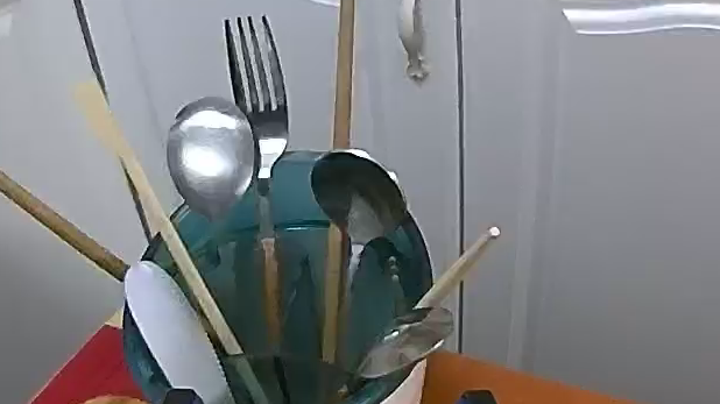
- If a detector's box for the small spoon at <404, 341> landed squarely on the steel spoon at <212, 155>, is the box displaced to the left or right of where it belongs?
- left
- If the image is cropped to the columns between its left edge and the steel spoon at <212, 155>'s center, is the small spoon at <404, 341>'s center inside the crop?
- no
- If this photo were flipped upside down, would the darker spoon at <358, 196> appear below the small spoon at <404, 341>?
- yes
